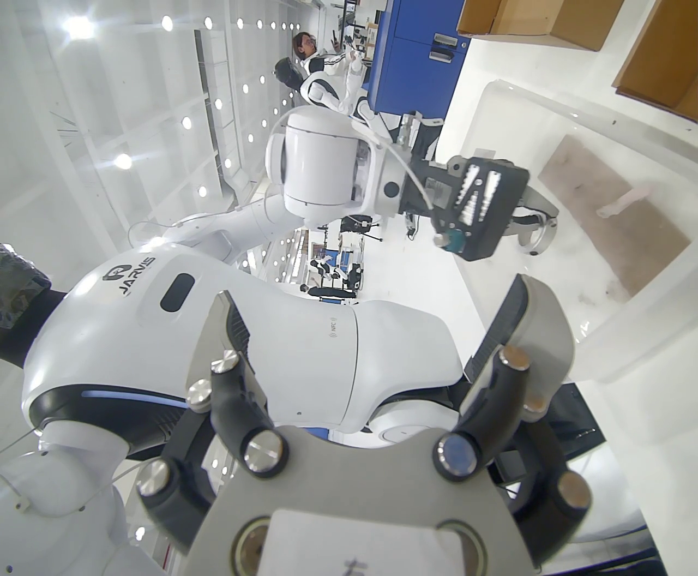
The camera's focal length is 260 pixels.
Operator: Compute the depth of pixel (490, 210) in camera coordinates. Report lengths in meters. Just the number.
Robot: 0.171
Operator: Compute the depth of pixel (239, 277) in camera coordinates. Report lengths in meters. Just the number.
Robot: 0.428
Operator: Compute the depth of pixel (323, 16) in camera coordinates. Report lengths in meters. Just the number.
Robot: 4.925
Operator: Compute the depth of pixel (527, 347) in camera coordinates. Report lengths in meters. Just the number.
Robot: 0.077
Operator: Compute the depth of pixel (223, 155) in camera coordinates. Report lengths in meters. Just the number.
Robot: 4.880
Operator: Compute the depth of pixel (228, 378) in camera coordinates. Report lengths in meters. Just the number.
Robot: 0.077
